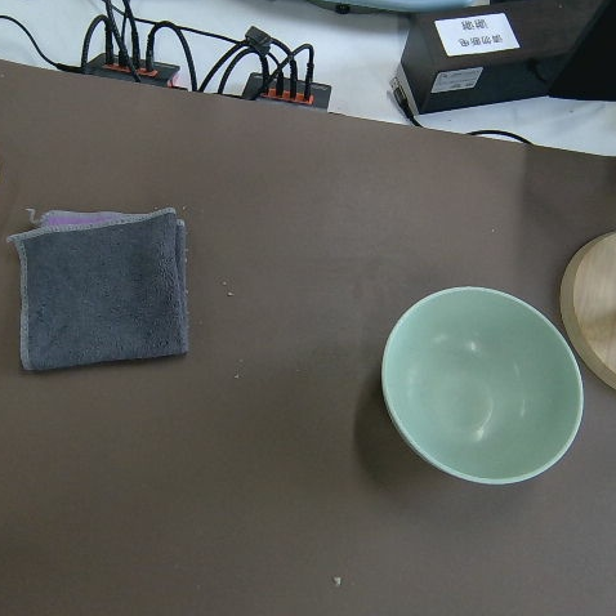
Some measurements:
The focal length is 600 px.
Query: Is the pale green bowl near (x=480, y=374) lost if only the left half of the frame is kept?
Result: yes
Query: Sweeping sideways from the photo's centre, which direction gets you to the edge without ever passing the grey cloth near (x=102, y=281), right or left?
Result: right
